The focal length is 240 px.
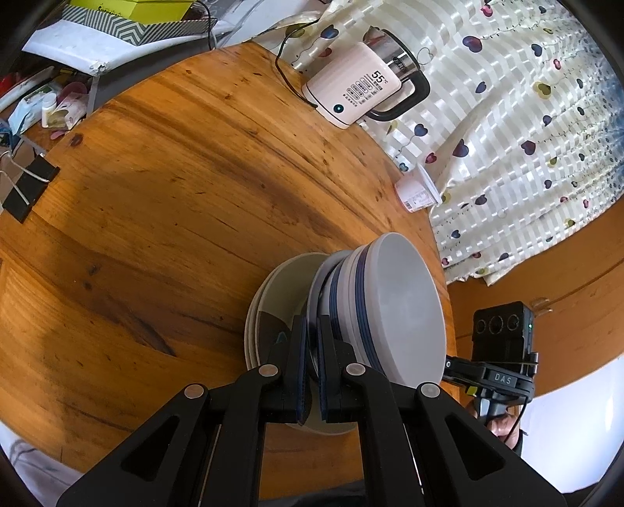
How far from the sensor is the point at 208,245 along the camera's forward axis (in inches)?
6.70

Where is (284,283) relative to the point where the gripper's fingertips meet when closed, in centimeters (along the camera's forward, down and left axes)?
(3.4, -1.9, 1.8)

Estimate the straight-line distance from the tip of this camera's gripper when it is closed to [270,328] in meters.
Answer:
0.03

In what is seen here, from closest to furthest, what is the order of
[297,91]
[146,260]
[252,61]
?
[146,260]
[252,61]
[297,91]

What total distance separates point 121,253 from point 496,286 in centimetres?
136.9

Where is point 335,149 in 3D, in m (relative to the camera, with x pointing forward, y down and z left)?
(0.398, -0.201, -0.046)

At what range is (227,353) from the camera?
5.91 inches

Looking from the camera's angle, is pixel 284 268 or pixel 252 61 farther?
pixel 252 61

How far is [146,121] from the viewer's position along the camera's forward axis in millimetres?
156

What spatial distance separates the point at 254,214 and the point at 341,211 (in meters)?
0.15

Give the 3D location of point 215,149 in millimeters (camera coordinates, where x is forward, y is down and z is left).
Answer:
(205, -111, 94)

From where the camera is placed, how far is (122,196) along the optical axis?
5.07 inches

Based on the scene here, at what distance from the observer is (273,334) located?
0.14 metres

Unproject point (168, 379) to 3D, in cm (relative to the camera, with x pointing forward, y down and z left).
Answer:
(11.5, 7.2, 8.7)

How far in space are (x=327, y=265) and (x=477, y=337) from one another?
0.24 metres

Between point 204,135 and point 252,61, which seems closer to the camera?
point 204,135

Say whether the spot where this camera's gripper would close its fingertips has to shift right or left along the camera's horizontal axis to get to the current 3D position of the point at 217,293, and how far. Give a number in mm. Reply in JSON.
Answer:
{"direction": "left", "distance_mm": 66}

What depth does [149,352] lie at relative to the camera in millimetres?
114

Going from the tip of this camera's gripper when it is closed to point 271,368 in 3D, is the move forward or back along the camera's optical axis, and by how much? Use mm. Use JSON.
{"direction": "back", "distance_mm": 53}

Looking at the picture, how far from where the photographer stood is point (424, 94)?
41.1 cm

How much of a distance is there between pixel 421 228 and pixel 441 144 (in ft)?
1.11

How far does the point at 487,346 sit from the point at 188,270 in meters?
0.32

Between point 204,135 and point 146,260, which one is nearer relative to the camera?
point 146,260

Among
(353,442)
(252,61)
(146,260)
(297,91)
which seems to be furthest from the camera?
(297,91)

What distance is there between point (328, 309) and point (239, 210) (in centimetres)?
12.5

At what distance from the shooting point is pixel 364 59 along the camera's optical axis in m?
0.33

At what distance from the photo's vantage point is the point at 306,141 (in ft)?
1.10
